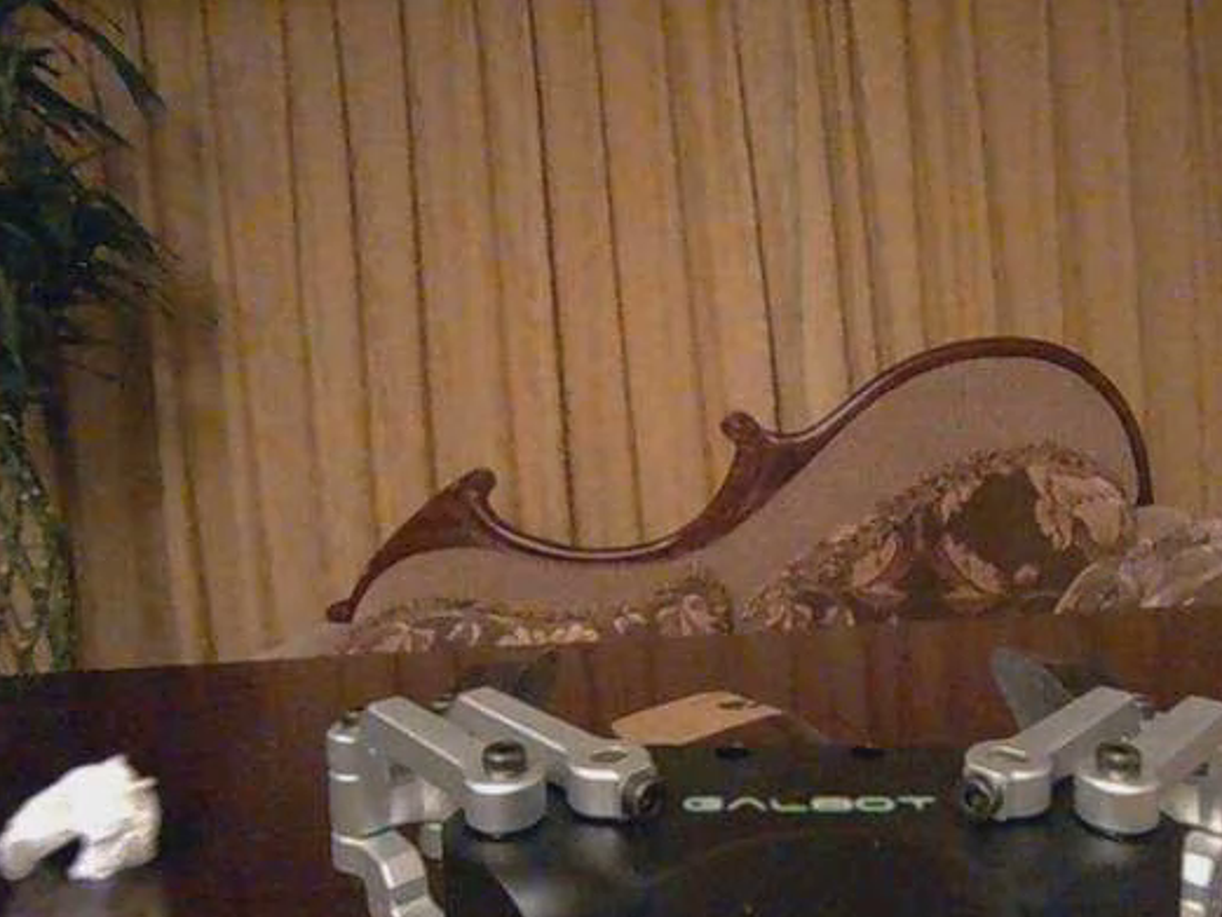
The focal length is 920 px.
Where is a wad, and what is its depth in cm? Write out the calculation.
Pixel: (85, 817)
Edges: (58, 776), (93, 880)
Size in the image = sqrt((93 - 58)^2 + (880 - 776)^2) = 110 px
Real size: about 4.7 cm
Distance from the camera = focal length * real size / size in the image = 920 * 4.7 / 110 = 39.3 cm
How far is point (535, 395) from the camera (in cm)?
242.1
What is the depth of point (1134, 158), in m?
2.31
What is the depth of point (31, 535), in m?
1.91
